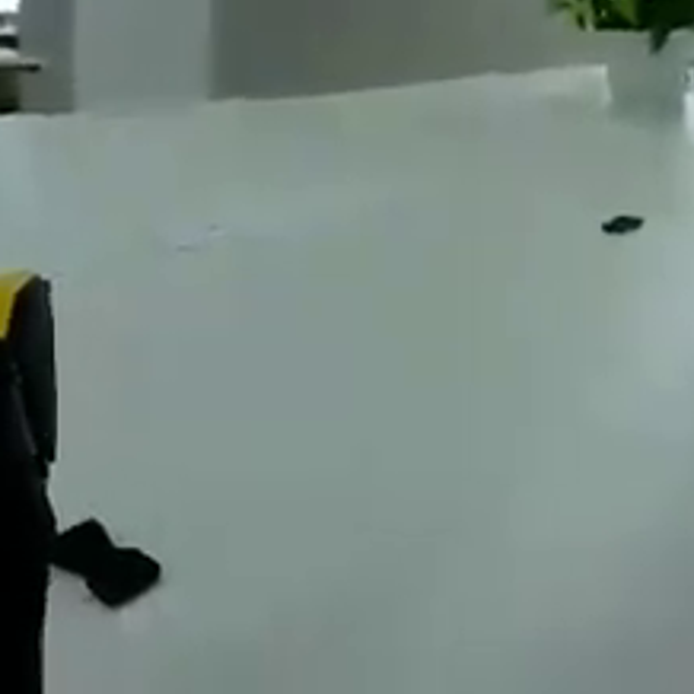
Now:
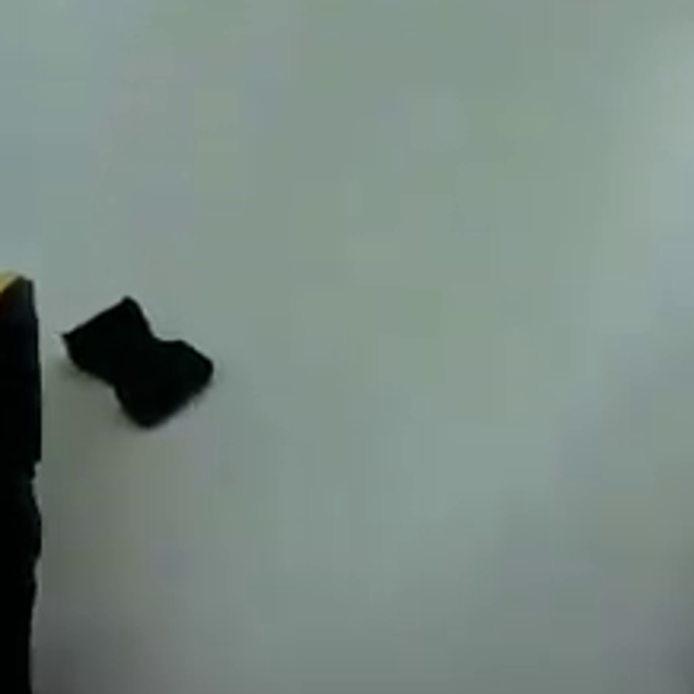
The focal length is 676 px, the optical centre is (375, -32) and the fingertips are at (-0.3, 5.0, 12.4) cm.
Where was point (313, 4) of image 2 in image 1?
[245, 264]
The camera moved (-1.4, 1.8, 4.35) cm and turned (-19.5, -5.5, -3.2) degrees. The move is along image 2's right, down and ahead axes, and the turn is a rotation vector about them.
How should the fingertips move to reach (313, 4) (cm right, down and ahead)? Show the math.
In image 1: (245, 264)
Lens distortion: too large to triangulate
Estimated depth ≈ 36.0 cm
Right of the camera = (x − centre x) × depth ÷ focal length = (313 − 375) × 36.0 ÷ 676 = -3.3 cm
Down from the camera = (y − centre y) × depth ÷ focal length = (4 − (-32)) × 36.0 ÷ 676 = 1.9 cm
From the fingertips = (right, down, depth) − fingertips = (-3.3, 1.9, 36.0) − (-0.3, 5.0, 12.4) = (-3.0, -3.1, 23.6) cm
Between the fingers? no
